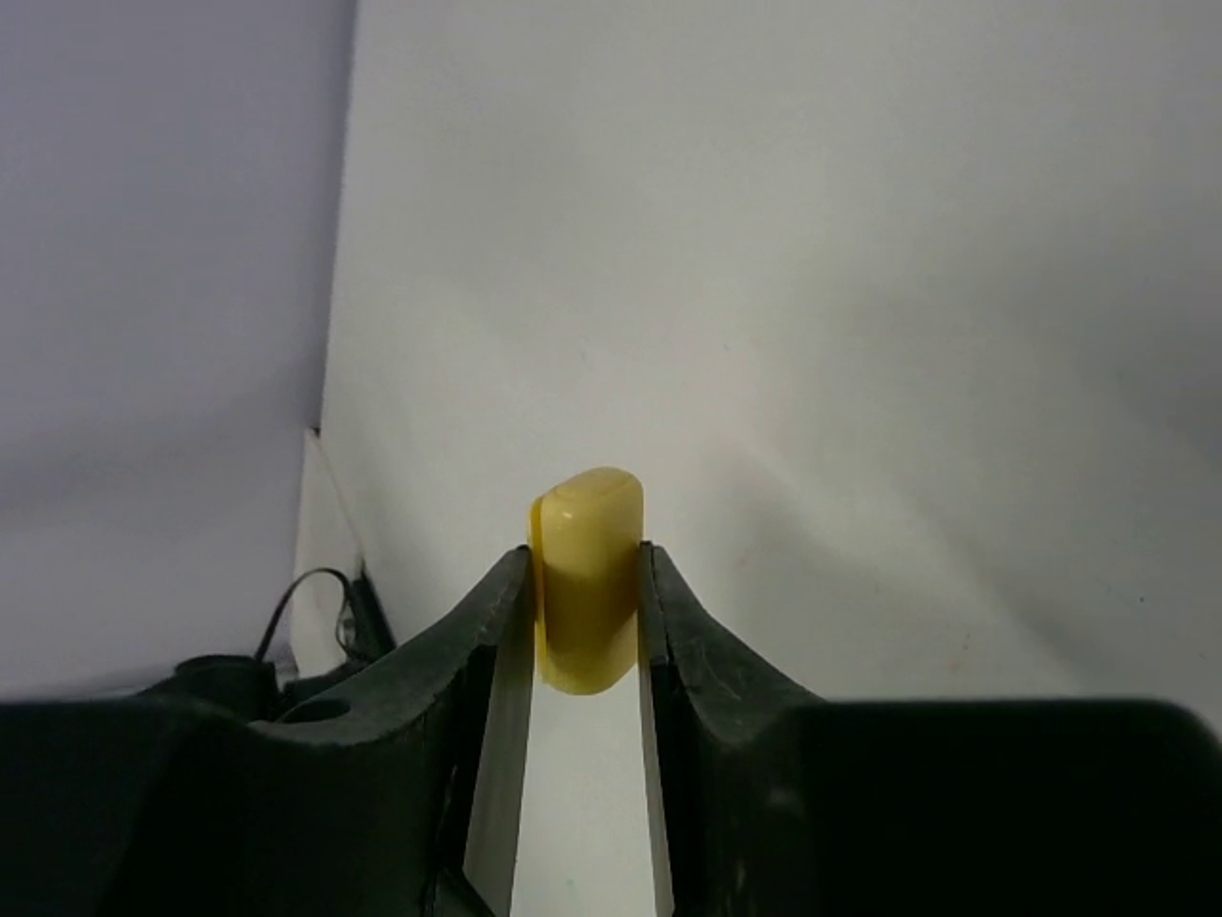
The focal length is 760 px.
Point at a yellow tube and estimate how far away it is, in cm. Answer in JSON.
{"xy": [587, 524], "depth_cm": 13.2}
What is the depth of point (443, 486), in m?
0.42
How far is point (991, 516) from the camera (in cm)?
15.0
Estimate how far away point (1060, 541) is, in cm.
13.9
